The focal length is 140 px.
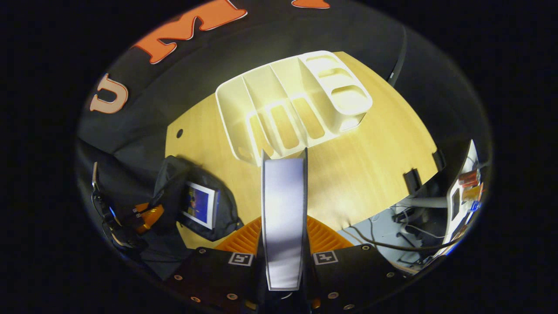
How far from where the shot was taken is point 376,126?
0.35m

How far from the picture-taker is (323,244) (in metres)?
0.08

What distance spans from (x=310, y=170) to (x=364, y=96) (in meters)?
0.26

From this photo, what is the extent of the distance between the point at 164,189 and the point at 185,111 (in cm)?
51.6

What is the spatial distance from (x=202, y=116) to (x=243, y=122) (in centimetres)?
28.5

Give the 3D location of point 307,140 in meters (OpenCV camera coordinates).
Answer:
(0.078, -0.067, 0.395)

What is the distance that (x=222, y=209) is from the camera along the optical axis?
38.6cm

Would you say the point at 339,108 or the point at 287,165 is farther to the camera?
the point at 339,108

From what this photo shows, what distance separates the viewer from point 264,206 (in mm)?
108

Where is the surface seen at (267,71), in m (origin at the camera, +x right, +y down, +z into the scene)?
(-0.032, -0.268, 0.298)

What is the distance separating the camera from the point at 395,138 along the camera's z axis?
324 millimetres

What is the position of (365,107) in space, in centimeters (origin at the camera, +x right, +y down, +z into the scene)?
(17.8, -12.6, 23.4)

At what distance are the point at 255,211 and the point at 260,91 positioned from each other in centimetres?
41.0

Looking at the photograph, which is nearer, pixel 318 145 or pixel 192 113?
pixel 318 145

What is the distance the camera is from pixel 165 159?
18.63 inches

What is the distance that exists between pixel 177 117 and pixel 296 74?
0.68m

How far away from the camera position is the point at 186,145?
0.54m

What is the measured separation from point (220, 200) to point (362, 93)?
505mm

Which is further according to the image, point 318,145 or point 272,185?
point 318,145

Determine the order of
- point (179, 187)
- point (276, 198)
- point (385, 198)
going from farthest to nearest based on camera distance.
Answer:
1. point (179, 187)
2. point (385, 198)
3. point (276, 198)

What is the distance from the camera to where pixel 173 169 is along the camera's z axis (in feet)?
1.47

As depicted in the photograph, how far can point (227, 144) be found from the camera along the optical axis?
472 mm

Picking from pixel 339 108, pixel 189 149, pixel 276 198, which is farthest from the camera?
pixel 189 149
